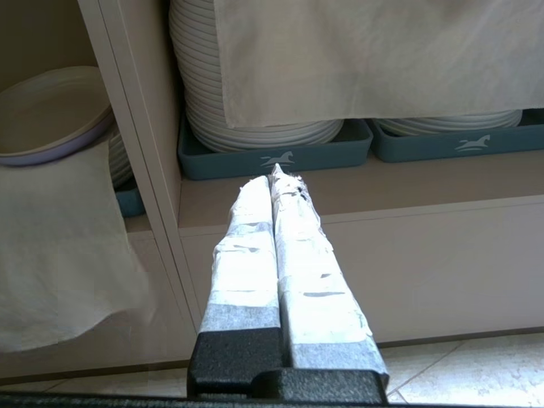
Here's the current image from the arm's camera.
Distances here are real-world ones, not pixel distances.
dist point (131, 243) to point (279, 16): 28.5 cm
dist point (206, 128) to point (14, 276): 28.6 cm
dist point (190, 174) to point (157, 242): 9.5 cm
point (293, 147) depth from viewpoint: 43.7 cm
point (131, 243) vs point (279, 16) farther: point (131, 243)
measured depth of point (190, 174): 44.5 cm
depth reading for point (14, 276): 39.6 cm
point (206, 128) camera range: 42.6 cm
